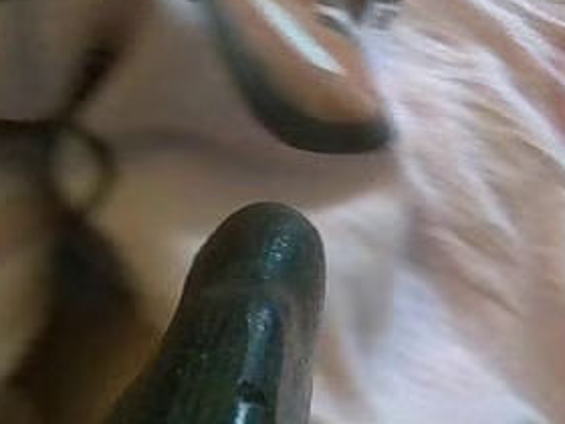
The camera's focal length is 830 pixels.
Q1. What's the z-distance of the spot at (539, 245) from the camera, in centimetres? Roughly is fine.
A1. 28 centimetres.

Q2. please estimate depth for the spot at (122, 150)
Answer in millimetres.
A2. 212 millimetres.

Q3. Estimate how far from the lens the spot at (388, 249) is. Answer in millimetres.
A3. 241 millimetres.

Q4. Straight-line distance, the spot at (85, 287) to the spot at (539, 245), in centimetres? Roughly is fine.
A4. 16 centimetres.

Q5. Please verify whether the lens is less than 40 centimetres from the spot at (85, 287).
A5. Yes.

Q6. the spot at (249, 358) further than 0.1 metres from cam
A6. No.

